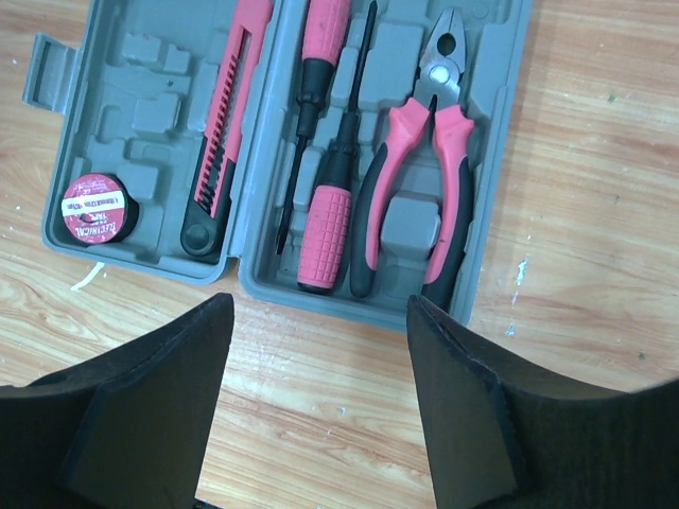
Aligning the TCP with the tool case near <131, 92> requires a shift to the left.
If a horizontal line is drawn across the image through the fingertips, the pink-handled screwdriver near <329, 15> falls above it.
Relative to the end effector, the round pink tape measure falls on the left.
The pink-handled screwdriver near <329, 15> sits 16.3cm from the gripper's fingertips.
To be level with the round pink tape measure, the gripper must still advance 9.4cm.
